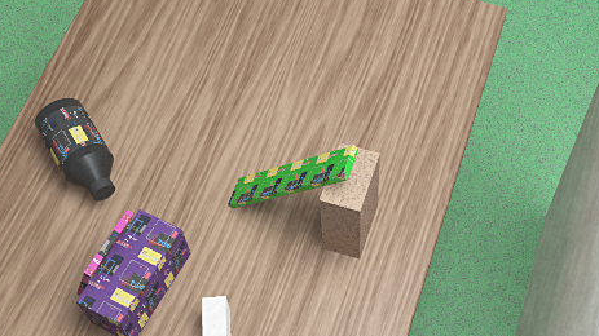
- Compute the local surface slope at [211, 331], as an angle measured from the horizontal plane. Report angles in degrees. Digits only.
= 0
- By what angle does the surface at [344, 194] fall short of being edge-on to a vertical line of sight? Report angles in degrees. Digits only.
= 90
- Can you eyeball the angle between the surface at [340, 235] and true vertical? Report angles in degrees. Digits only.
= 0
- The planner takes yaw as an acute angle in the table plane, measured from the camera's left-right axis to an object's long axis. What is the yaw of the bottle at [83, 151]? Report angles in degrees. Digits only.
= 59
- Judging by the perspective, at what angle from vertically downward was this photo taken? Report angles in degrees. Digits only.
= 28
